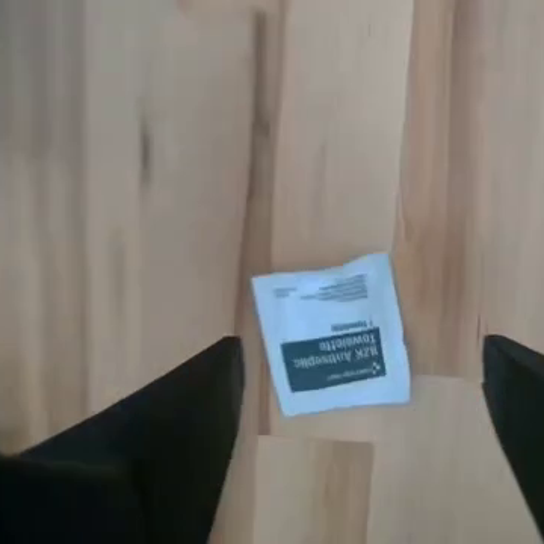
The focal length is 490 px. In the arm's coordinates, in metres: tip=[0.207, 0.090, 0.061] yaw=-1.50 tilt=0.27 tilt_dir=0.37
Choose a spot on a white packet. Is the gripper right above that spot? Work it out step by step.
White packet: at (330, 319)
Going straight down, the gripper lands at: (367, 310)
Offset right in the image ~ -0.013 m
Offset up in the image ~ -0.004 m
Image right, in the arm's axes = (cos(yaw), sin(yaw)) = (cos(-1.50), sin(-1.50)) = (0.071, -0.997)
Image up, in the arm's axes = (-sin(yaw), cos(yaw)) = (0.997, 0.071)
Move = offset right * image right + offset up * image up = -0.013 * (0.071, -0.997) + (-0.004) * (0.997, 0.071) = (-0.005, 0.013) m
New position = tip + move = (0.207, 0.090) + (-0.005, 0.013) = (0.202, 0.103) m
Length of the move = sqrt((-0.005)**2 + 0.013**2) = 0.014 m
Lined up (within 0.02 m)? 0.014 < 0.02, so yes
